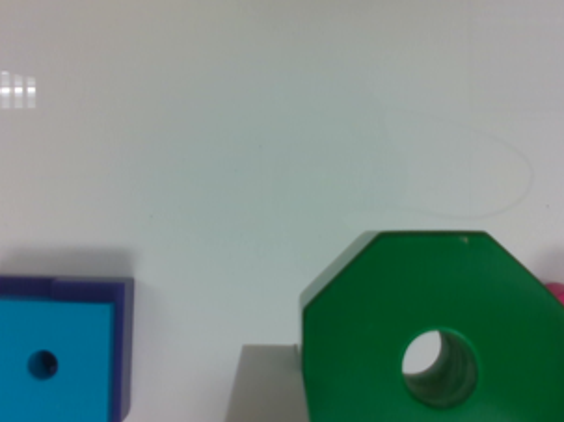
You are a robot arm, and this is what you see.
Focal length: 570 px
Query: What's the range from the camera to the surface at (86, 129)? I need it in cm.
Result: About 33 cm.
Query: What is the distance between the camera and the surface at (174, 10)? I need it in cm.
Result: Roughly 33 cm from the viewpoint.
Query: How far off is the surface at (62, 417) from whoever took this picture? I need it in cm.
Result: Around 31 cm.
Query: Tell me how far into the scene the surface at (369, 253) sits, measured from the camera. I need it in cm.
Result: Estimated at 11 cm.
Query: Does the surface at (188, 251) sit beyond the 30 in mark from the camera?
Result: no
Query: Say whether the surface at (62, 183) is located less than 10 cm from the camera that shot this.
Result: no
